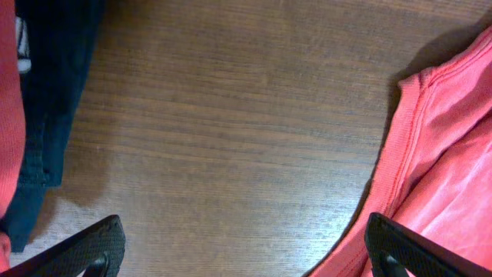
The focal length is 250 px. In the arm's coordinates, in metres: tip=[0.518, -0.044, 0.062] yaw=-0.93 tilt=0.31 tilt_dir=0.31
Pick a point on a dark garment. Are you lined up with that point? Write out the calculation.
Dark garment: pixel (62, 20)
Spot straight below the gripper: (233, 173)
Error right in the image ≈ -0.079 m
Error up in the image ≈ 0.081 m
Image right, in the arm's axes = (cos(yaw), sin(yaw)) = (cos(-0.93), sin(-0.93)) = (0.598, -0.802)
Image up, in the arm's axes = (-sin(yaw), cos(yaw)) = (0.802, 0.598)
Move = error right · image right + error up · image up = -0.079 · (0.598, -0.802) + 0.081 · (0.802, 0.598) = (0.018, 0.112) m
Goal = tip + move = (0.518, -0.044) + (0.018, 0.112) = (0.536, 0.068) m
Distance to move = √(0.018² + 0.112²) = 0.113 m
Lined up (within 0.02 m)? 0.113 ≥ 0.02, so no
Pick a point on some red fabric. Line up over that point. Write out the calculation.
Red fabric: pixel (434, 164)
Spot straight below the gripper: (233, 173)
Error right in the image ≈ 0.143 m
Error up in the image ≈ 0.003 m
Image right, in the arm's axes = (cos(yaw), sin(yaw)) = (cos(-0.93), sin(-0.93)) = (0.598, -0.802)
Image up, in the arm's axes = (-sin(yaw), cos(yaw)) = (0.802, 0.598)
Move = error right · image right + error up · image up = 0.143 · (0.598, -0.802) + 0.003 · (0.802, 0.598) = (0.088, -0.113) m
Goal = tip + move = (0.518, -0.044) + (0.088, -0.113) = (0.606, -0.157) m
Distance to move = √(0.088² + (-0.113)²) = 0.143 m
Already lined up (within 0.02 m)? 0.143 ≥ 0.02, so no
